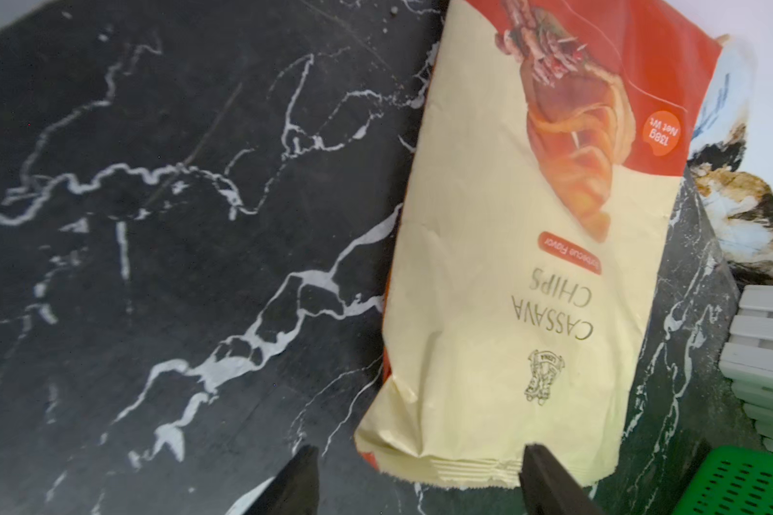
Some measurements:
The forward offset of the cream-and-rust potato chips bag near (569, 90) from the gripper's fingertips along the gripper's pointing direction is 145 mm.
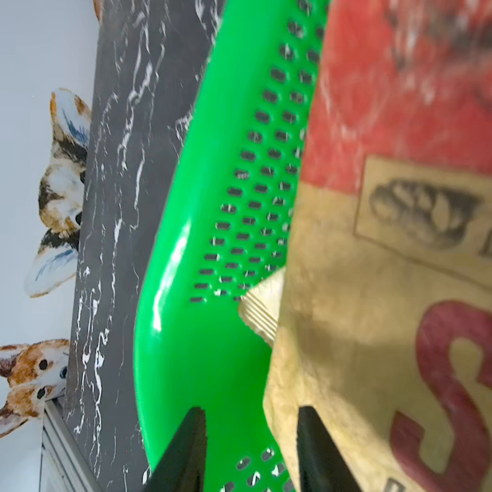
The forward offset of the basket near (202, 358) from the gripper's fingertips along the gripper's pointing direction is 60 mm.
